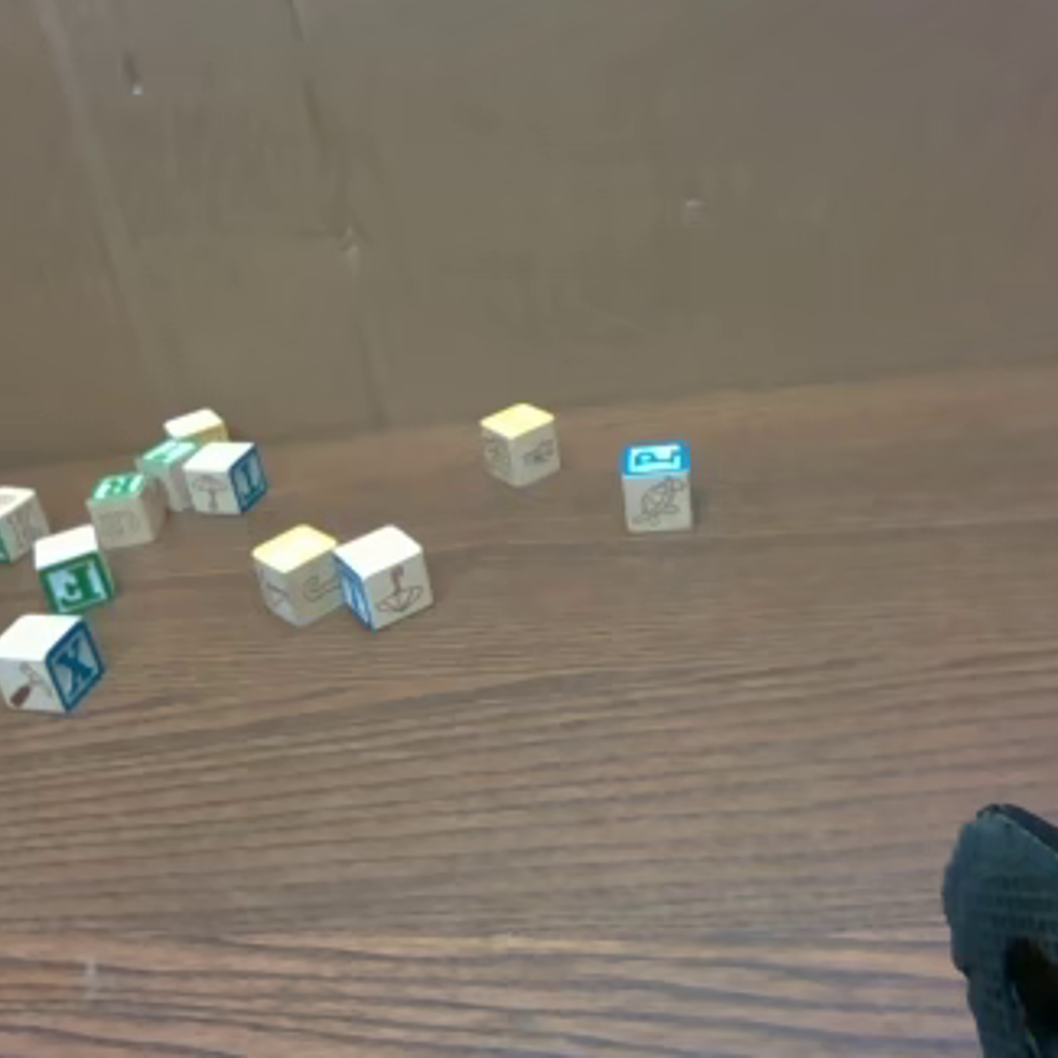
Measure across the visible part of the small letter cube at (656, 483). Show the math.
True size ≈ 3.9 cm
Edge pixels: (654, 443), (659, 528)
Size in pixels = sqrt((659 - 654)^2 + (528 - 443)^2) = 85 px
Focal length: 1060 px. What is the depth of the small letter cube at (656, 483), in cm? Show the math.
Distance from the camera = focal length * true size / size in pixels = 1060 * 3.9 / 85 = 48.6 cm
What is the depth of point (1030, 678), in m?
0.359
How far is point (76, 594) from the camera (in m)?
0.512
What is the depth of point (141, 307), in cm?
65.3
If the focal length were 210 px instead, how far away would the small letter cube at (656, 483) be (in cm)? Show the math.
Distance from the camera = focal length * true size / size in pixels = 210 * 3.9 / 85 = 9.6 cm
